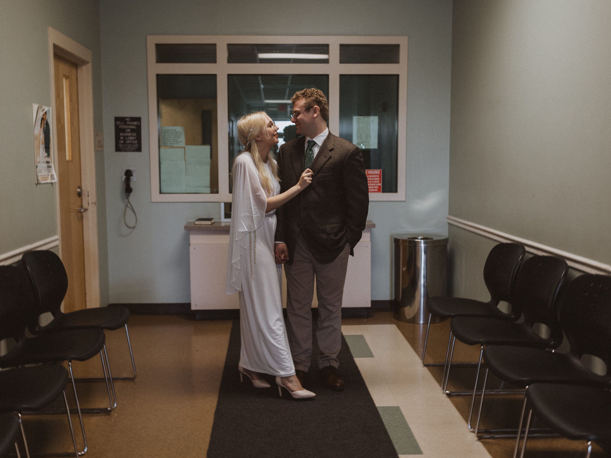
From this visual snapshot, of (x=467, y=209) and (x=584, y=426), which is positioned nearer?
(x=584, y=426)

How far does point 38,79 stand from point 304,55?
229 cm

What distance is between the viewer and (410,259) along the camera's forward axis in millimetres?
4531

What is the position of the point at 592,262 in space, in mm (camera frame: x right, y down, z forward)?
(1401, 162, 2623)

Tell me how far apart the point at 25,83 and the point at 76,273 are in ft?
5.53

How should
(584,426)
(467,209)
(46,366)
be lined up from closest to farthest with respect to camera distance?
(584,426) → (46,366) → (467,209)

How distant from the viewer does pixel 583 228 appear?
2.74 metres

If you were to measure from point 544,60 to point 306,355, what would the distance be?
2229 mm

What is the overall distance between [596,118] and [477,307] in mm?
1294

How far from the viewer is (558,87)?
9.80 ft

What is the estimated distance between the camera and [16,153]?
9.93 ft

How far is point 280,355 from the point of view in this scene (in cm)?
293

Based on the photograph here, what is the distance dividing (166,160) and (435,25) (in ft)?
8.91

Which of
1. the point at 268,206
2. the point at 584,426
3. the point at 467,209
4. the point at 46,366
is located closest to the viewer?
the point at 584,426

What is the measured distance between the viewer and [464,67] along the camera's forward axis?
178 inches

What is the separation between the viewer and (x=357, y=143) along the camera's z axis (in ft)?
16.1

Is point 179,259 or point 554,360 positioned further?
point 179,259

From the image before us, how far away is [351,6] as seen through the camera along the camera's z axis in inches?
187

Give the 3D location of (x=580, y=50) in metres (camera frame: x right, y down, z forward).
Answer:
(1.42, -0.92, 2.77)

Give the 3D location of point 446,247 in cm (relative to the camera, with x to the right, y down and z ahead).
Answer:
(121, 16, 458)

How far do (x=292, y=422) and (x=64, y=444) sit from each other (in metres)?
1.10

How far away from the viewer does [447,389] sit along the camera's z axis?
3.18 metres

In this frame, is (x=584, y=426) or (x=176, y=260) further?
(x=176, y=260)
